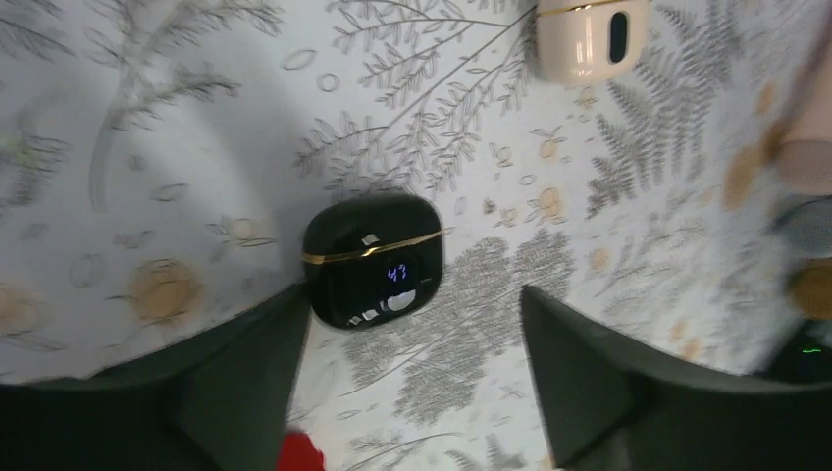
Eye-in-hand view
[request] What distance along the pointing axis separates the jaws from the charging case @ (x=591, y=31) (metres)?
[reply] 0.081 m
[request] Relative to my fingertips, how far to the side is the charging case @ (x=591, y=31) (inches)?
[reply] 2.7 in to the right
